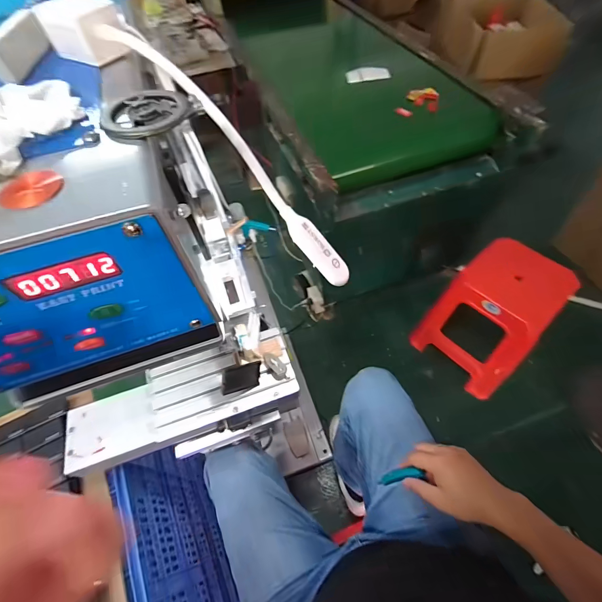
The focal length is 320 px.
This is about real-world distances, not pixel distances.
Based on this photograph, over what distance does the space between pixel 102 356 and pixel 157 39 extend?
1649mm

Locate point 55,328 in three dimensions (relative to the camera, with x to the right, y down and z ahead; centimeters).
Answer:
(-15.8, 1.8, 20.6)

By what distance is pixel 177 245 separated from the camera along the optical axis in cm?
18.6

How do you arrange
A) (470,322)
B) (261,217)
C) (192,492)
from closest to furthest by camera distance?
1. (192,492)
2. (470,322)
3. (261,217)

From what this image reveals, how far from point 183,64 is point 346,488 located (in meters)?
1.923

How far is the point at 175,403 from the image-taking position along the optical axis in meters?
0.546

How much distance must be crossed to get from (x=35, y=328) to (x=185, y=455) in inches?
18.51

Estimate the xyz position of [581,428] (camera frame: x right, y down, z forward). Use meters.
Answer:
(1.064, 0.482, 1.215)

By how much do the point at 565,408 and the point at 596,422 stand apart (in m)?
0.278

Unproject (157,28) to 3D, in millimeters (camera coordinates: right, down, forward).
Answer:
(-596, -1130, 1329)

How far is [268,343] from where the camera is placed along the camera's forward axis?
0.577 metres

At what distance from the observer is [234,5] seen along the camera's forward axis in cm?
184.6

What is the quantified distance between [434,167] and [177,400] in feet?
3.633

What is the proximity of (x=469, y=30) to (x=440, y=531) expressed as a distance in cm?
207.8

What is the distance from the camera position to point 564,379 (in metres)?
1.301

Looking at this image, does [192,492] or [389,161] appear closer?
[192,492]

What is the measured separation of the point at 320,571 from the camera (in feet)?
1.782

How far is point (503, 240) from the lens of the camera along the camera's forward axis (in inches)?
41.80

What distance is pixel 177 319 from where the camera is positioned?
0.242m

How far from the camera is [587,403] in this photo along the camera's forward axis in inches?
52.09

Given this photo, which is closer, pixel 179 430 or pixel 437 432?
pixel 179 430

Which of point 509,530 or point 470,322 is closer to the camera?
point 509,530

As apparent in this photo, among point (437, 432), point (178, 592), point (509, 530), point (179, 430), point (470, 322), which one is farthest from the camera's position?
point (437, 432)
